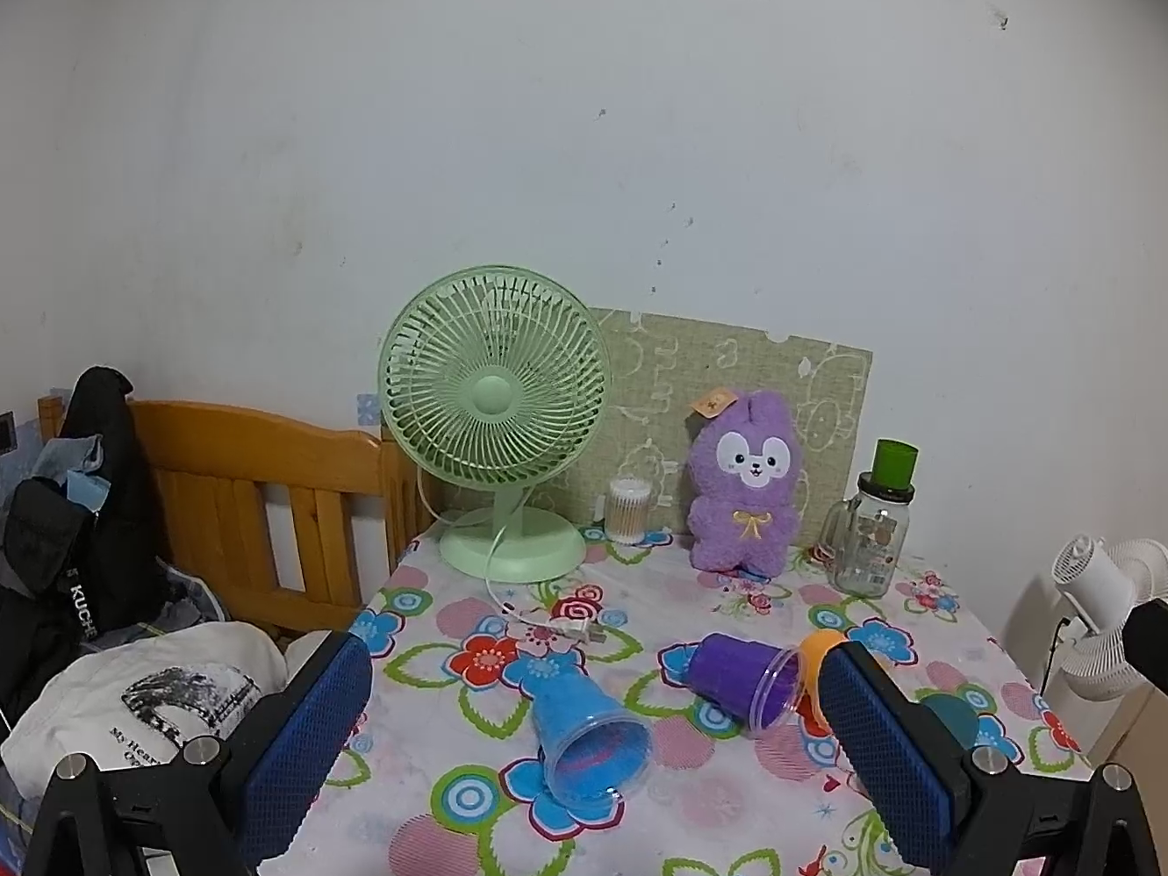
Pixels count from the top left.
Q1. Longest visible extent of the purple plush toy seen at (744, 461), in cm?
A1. Roughly 21.0cm.

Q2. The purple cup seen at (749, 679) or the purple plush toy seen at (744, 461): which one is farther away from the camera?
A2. The purple plush toy.

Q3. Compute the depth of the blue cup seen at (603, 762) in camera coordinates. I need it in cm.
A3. Roughly 34.3cm.

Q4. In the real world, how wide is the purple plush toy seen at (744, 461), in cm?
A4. Roughly 12.0cm.

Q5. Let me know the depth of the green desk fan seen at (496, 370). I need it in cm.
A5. Roughly 45.6cm.

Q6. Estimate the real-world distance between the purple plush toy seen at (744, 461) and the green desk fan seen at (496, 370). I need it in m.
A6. Roughly 0.312m.

